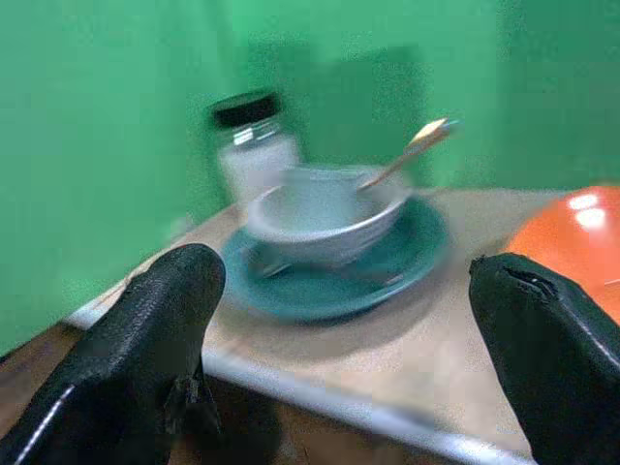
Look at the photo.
Looking through the camera, the teal plate @ <333, 278> is about 13.9 inches away.
Measured from the camera, the surface at <389, 281> sits behind the surface at <405, 409> by 3.0 inches.
From the lens, the surface at <113, 318> is about 2.6 inches away.
Measured in 3D, the distance from the surface at <279, 117> to the teal plate @ <333, 278> is 10.0 inches.
In camera coordinates, the surface at <275, 222> has a depth of 14.3 inches.
